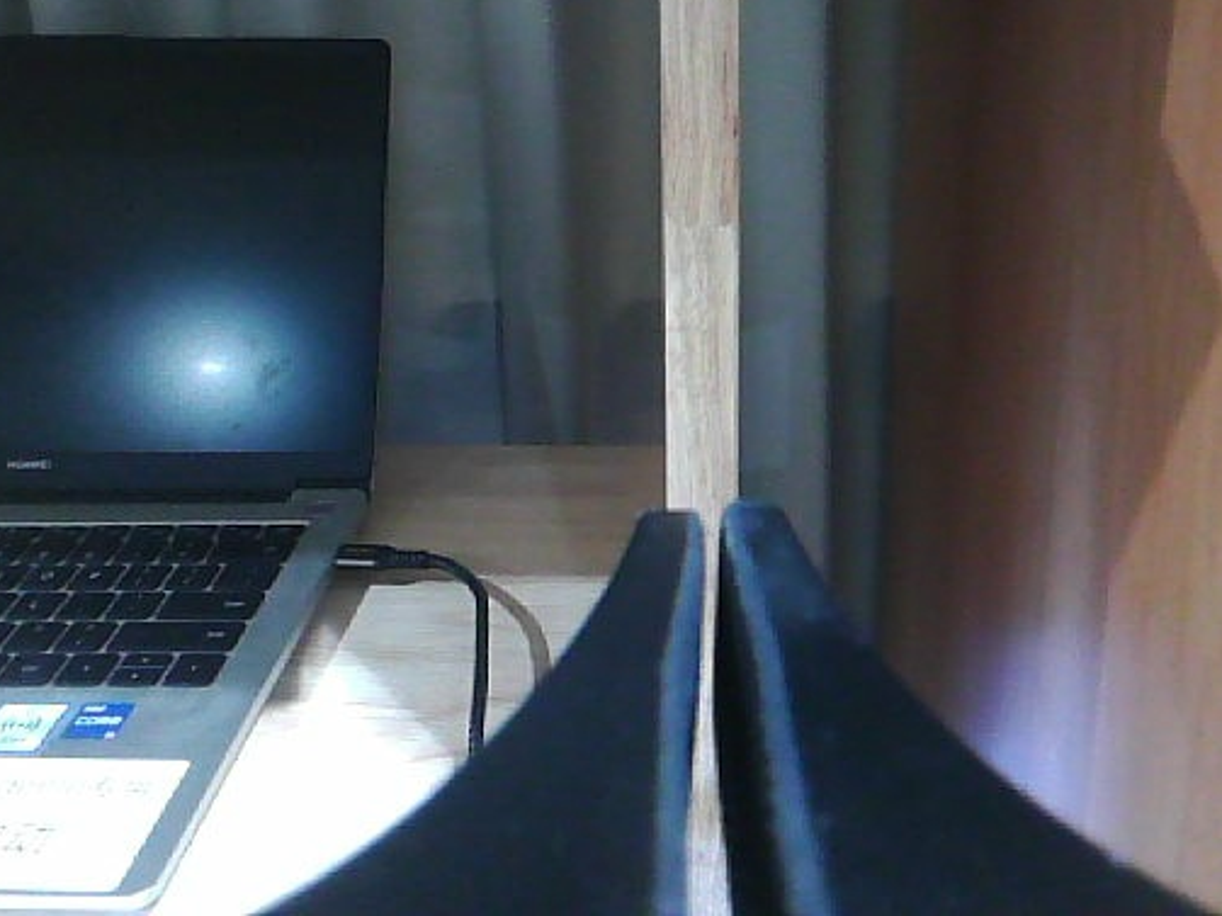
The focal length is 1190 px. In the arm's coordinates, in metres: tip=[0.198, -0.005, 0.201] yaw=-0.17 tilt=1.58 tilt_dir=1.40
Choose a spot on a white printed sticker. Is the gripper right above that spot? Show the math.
White printed sticker: pixel (18, 824)
Going straight down, the gripper lands: below the image
Error right in the image ≈ -0.194 m
Error up in the image ≈ 0.170 m
Image right, in the arm's axes = (cos(yaw), sin(yaw)) = (cos(-0.17), sin(-0.17)) = (0.986, -0.169)
Image up, in the arm's axes = (-sin(yaw), cos(yaw)) = (0.169, 0.986)
Move = error right · image right + error up · image up = -0.194 · (0.986, -0.169) + 0.170 · (0.169, 0.986) = (-0.163, 0.200) m
Goal = tip + move = (0.198, -0.005) + (-0.163, 0.200) = (0.035, 0.195) m
Distance to move = √((-0.163)² + 0.200²) = 0.258 m
Lined up (within 0.02 m)? 0.258 ≥ 0.02, so no
